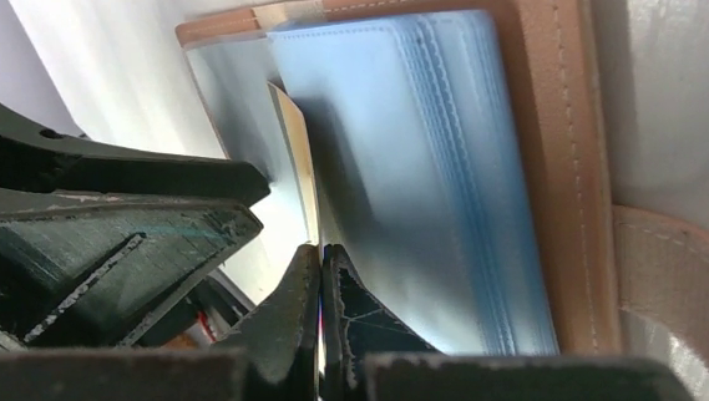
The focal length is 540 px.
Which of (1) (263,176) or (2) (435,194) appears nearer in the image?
(2) (435,194)

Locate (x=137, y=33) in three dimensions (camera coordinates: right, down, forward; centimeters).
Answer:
(-10.4, -8.1, 25.3)

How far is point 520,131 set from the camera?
0.091 m

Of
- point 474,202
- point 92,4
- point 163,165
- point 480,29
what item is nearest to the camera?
point 480,29

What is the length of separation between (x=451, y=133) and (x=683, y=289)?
44 mm

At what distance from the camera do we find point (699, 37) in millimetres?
68

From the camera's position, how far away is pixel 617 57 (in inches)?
3.07

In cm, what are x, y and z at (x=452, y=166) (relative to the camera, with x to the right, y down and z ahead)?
(1.9, -0.7, 10.4)

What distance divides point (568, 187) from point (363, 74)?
0.155ft

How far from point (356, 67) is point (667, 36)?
58 mm

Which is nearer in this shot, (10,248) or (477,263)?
(477,263)

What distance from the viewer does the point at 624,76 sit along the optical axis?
78 mm

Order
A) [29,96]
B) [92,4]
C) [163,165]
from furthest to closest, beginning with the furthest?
[29,96], [92,4], [163,165]

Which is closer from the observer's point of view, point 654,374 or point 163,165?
point 654,374

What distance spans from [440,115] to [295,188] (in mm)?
89

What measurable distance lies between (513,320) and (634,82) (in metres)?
0.055

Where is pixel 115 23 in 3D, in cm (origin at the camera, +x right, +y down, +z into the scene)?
(-12.6, -9.4, 27.5)

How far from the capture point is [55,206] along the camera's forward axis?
0.504ft

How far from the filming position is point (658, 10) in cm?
7.0

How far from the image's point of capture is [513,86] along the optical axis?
8.7 cm

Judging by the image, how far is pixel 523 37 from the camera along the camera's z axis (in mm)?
83

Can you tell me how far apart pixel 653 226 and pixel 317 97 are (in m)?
0.078

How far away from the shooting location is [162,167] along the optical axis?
18.7 cm
